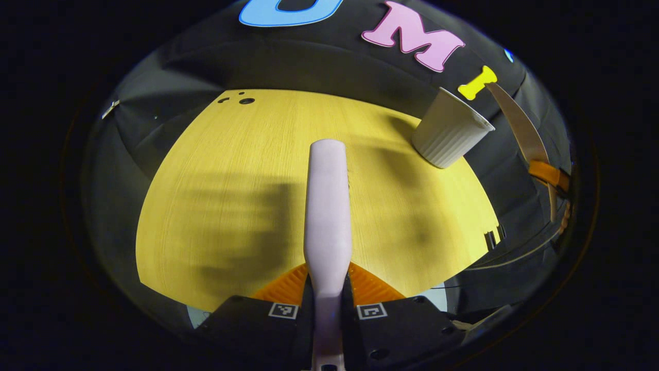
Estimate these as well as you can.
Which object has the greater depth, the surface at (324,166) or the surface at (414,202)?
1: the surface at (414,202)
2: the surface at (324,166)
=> 1: the surface at (414,202)
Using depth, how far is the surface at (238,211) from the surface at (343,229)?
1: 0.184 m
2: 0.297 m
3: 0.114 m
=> 1: 0.184 m
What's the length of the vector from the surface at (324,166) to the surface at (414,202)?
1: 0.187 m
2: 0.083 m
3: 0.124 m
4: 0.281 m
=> 4: 0.281 m
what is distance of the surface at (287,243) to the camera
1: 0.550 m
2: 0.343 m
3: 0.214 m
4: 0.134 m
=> 3: 0.214 m
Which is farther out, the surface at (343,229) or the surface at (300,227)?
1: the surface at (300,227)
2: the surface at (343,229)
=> 1: the surface at (300,227)
